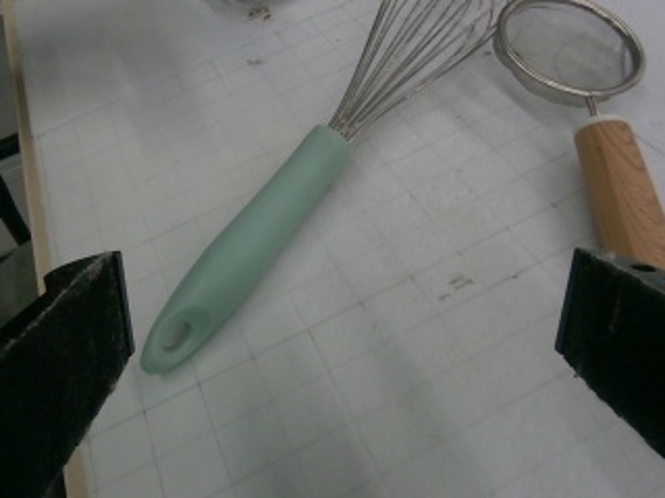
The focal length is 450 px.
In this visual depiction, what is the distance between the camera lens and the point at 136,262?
20.8 centimetres

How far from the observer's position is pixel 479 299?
18.2cm

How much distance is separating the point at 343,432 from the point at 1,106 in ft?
5.205

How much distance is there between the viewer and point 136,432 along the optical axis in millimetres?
166

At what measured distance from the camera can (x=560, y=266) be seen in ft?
0.612

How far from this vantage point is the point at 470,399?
0.163m

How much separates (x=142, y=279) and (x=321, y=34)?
191 mm

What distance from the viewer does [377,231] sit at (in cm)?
20.4

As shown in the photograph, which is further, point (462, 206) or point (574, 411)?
point (462, 206)

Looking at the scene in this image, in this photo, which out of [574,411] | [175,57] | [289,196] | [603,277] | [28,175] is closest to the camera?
[603,277]

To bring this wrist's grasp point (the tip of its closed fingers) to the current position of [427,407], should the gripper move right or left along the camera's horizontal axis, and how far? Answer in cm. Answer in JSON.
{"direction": "right", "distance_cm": 3.3}

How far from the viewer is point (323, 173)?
196mm

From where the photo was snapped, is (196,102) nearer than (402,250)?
No

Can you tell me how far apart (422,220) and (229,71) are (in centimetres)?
16.1

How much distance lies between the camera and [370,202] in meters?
0.212

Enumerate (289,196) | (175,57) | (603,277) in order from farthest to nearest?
(175,57), (289,196), (603,277)

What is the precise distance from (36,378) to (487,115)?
22.8cm

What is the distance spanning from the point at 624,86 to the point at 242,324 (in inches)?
7.92

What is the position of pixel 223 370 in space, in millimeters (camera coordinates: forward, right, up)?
(176, -43, -48)

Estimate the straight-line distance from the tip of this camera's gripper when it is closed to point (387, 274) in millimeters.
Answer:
82

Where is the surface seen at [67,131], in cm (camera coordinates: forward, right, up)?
(26.5, -16.3, 7.2)

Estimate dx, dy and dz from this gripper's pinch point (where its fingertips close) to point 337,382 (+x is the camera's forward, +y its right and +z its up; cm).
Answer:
(5.7, 0.2, -4.4)

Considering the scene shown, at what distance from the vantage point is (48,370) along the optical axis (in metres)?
0.061

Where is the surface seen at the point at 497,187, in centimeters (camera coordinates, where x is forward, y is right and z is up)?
(21.0, 7.4, 2.8)

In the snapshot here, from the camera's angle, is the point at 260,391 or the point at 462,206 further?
the point at 462,206

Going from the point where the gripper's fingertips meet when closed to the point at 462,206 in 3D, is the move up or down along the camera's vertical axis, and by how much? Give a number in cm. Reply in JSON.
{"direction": "up", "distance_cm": 2.5}

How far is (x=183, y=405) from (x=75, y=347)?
0.113 meters
